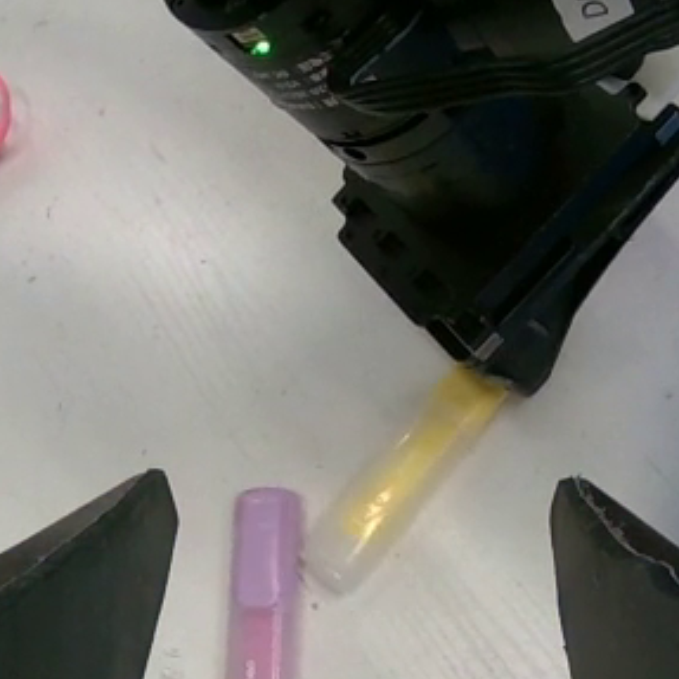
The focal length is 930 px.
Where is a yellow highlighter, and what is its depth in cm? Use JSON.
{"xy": [382, 502], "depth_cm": 34.5}
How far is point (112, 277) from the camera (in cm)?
38.9
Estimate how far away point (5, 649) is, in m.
0.089
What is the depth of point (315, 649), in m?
0.327
